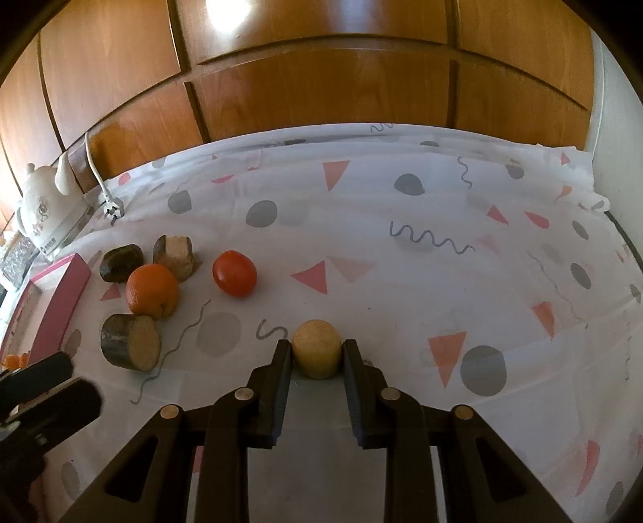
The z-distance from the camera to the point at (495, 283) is 13.7cm.
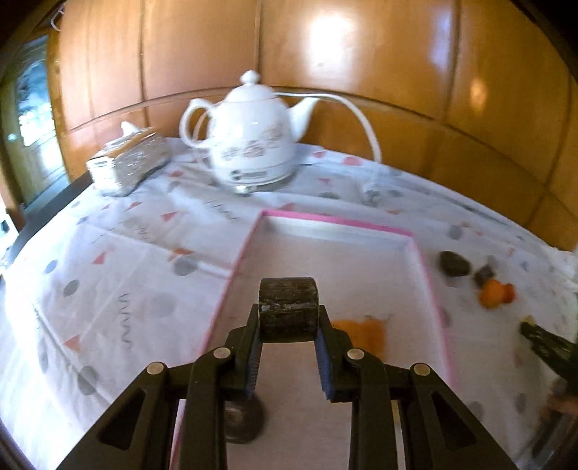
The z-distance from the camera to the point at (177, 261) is 23.2cm.
